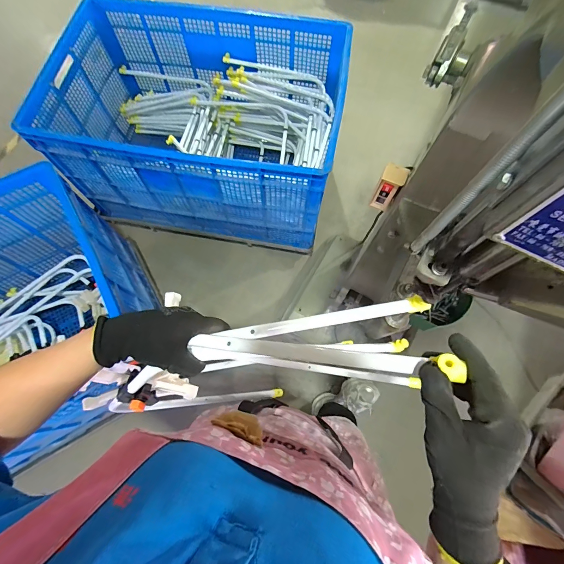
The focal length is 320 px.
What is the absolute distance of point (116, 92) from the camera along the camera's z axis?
1.426 metres

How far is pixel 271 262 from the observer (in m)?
1.555

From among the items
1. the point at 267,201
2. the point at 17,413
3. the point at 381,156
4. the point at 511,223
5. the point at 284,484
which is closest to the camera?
the point at 511,223

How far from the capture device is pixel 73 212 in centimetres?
86.5

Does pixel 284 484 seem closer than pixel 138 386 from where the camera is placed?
Yes

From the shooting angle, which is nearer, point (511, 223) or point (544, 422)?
point (511, 223)

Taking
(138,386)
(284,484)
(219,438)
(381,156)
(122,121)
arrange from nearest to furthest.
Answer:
(284,484)
(219,438)
(138,386)
(122,121)
(381,156)

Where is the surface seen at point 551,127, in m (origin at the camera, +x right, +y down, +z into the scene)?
(0.140, -0.081, 0.167)

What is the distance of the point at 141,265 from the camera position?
1443mm

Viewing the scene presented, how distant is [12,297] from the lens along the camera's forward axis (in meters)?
1.285

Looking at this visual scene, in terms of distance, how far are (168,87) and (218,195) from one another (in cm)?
77.1

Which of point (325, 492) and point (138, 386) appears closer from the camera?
point (325, 492)

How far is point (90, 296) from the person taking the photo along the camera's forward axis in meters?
1.292

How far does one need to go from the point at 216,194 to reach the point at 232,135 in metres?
0.561

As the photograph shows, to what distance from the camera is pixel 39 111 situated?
1.047m

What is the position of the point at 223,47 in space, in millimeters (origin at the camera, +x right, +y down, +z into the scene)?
(-242, -958, 1278)

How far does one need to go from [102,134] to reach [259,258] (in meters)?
0.912

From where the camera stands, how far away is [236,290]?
158.6cm

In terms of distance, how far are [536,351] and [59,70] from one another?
2312 mm

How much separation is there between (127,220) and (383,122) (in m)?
1.520

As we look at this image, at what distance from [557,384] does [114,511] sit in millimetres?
1722

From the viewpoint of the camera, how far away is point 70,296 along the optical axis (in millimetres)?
1309

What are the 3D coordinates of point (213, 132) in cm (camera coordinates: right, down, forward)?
(-31.3, -68.6, 143.3)
